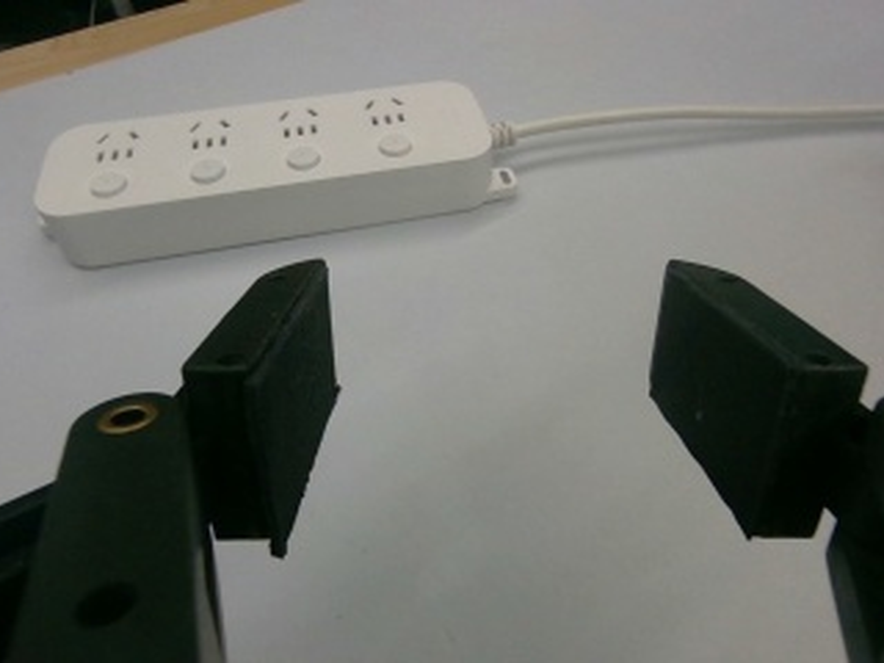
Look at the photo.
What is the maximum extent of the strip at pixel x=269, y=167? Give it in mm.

201

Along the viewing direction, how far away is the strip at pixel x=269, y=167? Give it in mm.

267

